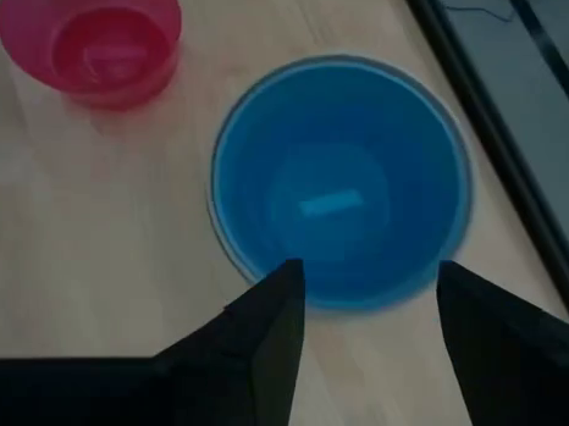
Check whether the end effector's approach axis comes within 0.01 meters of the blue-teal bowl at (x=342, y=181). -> No
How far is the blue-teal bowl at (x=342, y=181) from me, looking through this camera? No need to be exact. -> 0.30 meters
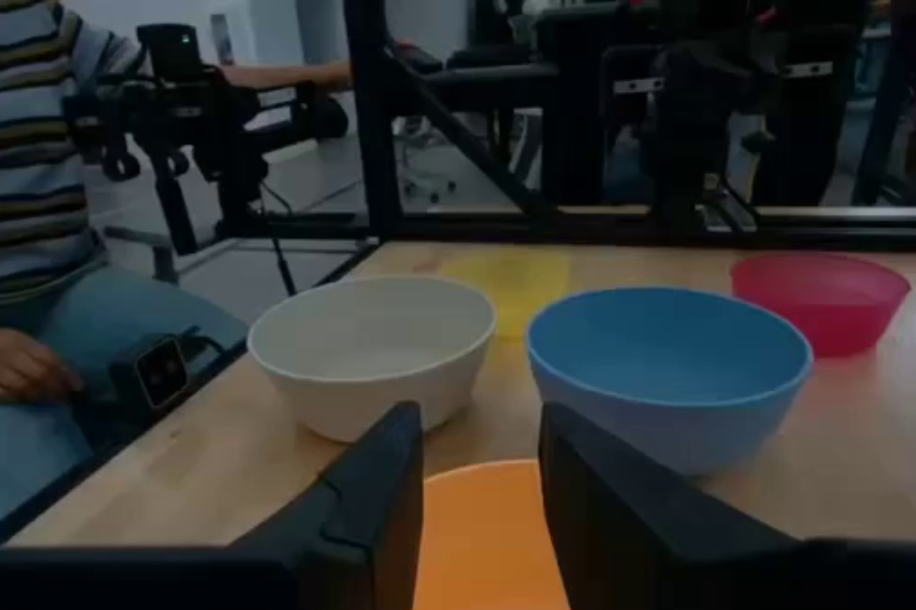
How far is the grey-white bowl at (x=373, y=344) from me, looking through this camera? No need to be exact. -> 0.49 meters
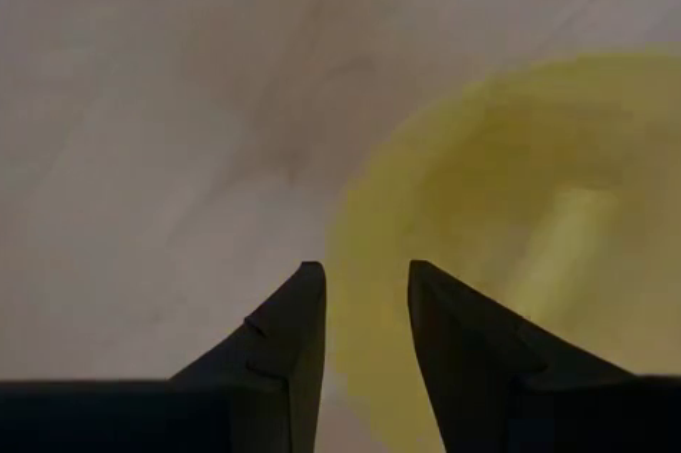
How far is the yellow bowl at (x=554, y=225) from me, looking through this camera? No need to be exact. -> 0.15 meters
